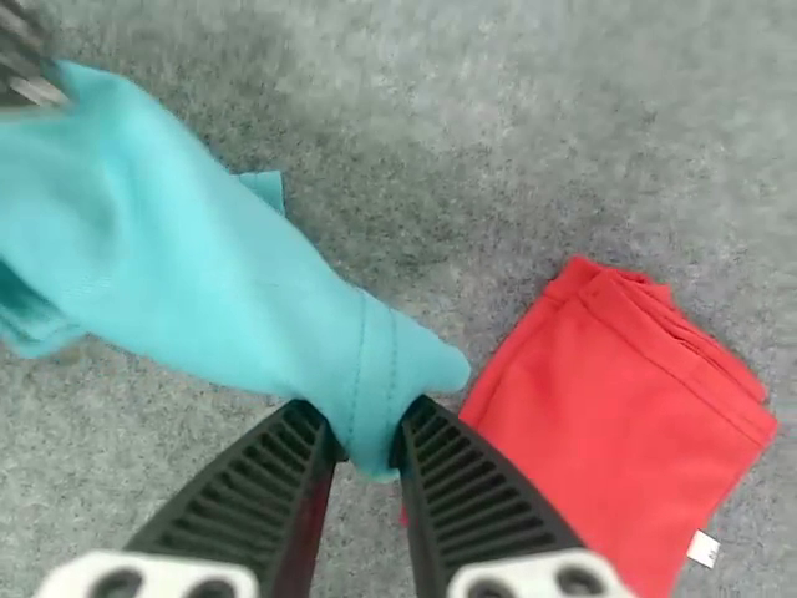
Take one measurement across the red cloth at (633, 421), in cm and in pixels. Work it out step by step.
Actual size ≈ 14.9 cm
Edge pixels: (525, 314), (717, 505)
Apparent size = √((717 - 525)² + (505 - 314)²) = 271 px
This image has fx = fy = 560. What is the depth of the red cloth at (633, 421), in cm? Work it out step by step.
Distance from the camera = focal length · actual size / apparent size = 560 · 14.9 / 271 = 30.8 cm
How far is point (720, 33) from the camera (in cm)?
31.5
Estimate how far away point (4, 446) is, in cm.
25.8
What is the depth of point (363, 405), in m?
0.127
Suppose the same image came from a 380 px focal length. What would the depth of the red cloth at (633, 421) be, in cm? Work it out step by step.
Distance from the camera = focal length · actual size / apparent size = 380 · 14.9 / 271 = 20.9 cm
